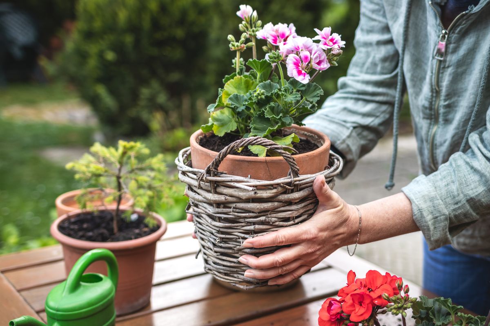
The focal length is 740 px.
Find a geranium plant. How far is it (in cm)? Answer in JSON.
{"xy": [264, 85], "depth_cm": 100.3}
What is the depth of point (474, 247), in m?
1.280
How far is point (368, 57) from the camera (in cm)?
129.1
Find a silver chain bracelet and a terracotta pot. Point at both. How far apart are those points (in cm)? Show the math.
Silver chain bracelet: pixel (357, 235), depth ≈ 106.5 cm
Terracotta pot: pixel (266, 163), depth ≈ 98.0 cm
Offset in the image plane ≈ 17.0 cm
Depth offset = 106.5 - 98.0 = 8.5 cm
Total distance = √(offset in the image plane² + depth offset²) = √(17.0² + 8.5²) = 19.0 cm
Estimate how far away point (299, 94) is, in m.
0.995
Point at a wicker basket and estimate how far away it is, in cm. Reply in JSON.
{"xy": [246, 208], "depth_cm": 97.4}
